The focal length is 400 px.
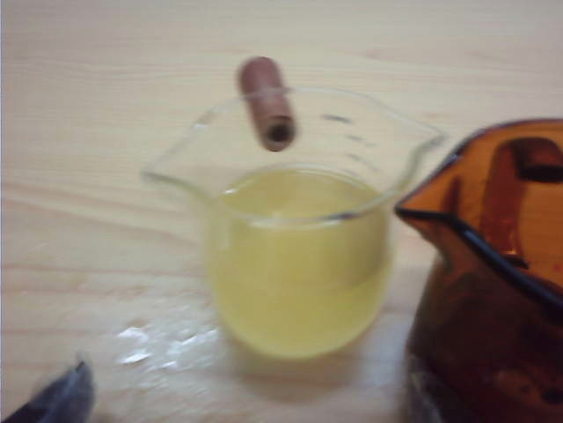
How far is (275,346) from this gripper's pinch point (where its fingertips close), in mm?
26

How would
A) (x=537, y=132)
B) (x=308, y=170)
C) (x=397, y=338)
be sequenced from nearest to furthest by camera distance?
(x=537, y=132), (x=397, y=338), (x=308, y=170)

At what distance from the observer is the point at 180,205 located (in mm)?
169

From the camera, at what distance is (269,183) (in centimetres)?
17.9

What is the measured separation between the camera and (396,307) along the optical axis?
0.130 m

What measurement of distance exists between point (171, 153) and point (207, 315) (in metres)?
0.097

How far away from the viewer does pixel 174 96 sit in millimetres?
242

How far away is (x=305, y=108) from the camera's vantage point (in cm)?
22.8

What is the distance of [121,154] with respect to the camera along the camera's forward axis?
0.198m

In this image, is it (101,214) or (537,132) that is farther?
(101,214)

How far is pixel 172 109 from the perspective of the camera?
23.0 centimetres

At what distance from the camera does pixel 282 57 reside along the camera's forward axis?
0.282 metres

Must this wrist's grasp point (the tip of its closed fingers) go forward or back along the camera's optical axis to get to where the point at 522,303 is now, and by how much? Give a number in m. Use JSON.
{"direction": "back", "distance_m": 0.031}

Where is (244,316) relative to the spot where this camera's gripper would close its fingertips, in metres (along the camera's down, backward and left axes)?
(-0.003, -0.031, 0.004)

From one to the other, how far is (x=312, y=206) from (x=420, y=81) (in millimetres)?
135

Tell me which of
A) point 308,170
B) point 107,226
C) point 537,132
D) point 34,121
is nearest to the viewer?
point 537,132

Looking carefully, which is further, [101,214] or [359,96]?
[359,96]

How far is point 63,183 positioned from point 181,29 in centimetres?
19.9

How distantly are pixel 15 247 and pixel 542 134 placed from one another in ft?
0.584

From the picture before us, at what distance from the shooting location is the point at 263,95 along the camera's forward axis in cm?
14.3

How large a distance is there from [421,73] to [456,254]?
0.215m

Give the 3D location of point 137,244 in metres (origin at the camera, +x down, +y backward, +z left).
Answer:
(0.013, -0.153, 0.057)

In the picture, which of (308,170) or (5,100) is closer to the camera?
(308,170)

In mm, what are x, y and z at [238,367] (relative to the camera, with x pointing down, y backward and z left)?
(46, -117, 14)

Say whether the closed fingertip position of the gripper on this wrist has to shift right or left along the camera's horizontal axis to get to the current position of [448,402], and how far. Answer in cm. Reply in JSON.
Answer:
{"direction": "right", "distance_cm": 4.1}

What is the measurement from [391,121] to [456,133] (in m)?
0.034

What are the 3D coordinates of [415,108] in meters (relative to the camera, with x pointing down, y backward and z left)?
(-0.057, -0.225, -0.073)
